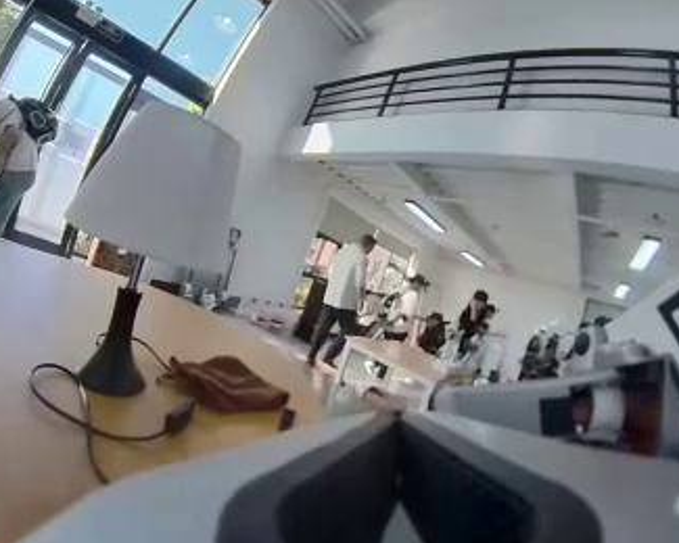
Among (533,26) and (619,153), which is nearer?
(619,153)

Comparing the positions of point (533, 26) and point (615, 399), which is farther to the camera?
point (533, 26)

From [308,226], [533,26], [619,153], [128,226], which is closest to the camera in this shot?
[128,226]

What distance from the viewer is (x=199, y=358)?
22.70 inches

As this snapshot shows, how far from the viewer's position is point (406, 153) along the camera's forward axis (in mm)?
2747

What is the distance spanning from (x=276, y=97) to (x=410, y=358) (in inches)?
144.52

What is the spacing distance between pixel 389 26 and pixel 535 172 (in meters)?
2.946

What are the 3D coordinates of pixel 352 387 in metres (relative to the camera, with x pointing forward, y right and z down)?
(2.906, 0.106, 1.112)

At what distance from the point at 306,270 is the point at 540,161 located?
3898 mm

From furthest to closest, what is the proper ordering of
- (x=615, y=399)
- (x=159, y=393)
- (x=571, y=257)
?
(x=571, y=257) > (x=159, y=393) > (x=615, y=399)

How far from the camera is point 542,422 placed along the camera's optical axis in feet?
0.401

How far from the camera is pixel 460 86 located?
2519mm

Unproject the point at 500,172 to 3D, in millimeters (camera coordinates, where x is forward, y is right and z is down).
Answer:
(2604, 1492, -936)

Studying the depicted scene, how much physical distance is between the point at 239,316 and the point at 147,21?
3838 millimetres

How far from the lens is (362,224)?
5624 mm

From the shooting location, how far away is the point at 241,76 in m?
3.551

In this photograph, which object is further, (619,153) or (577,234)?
(577,234)

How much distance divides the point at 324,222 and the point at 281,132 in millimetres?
1634

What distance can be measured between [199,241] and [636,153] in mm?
2378

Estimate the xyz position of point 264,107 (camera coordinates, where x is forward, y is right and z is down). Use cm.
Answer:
(384.3, -103.5, -215.3)

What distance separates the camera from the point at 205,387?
0.413 m

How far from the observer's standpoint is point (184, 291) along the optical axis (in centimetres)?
360.6

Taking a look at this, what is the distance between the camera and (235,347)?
2.285 ft
